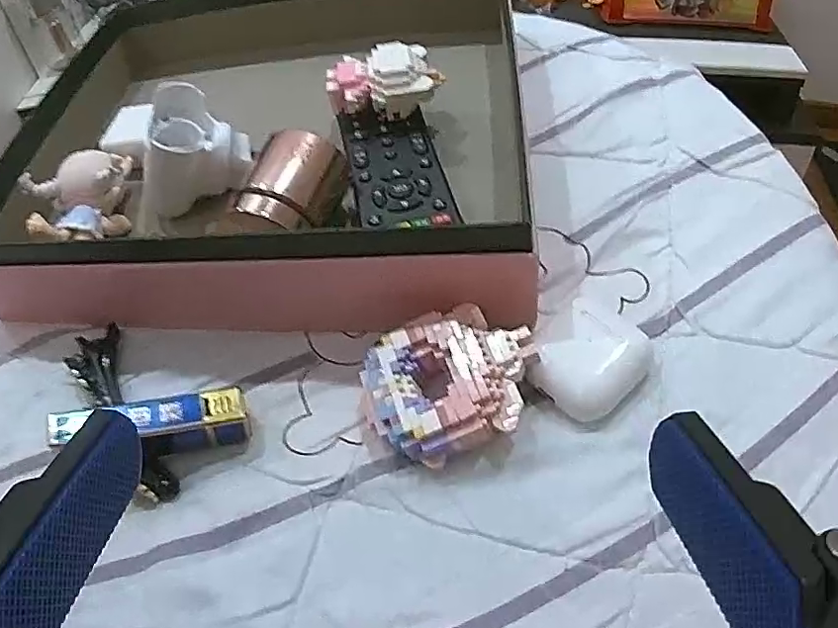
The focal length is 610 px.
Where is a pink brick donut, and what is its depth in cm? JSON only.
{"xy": [438, 394], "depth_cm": 20.6}
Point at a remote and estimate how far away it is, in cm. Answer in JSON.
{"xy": [399, 176], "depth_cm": 28.1}
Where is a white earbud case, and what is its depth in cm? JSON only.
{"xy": [592, 364], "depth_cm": 20.6}
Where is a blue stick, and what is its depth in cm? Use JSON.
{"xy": [166, 418], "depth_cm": 21.1}
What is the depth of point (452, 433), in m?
0.196
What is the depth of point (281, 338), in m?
0.256
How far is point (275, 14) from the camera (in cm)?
38.8
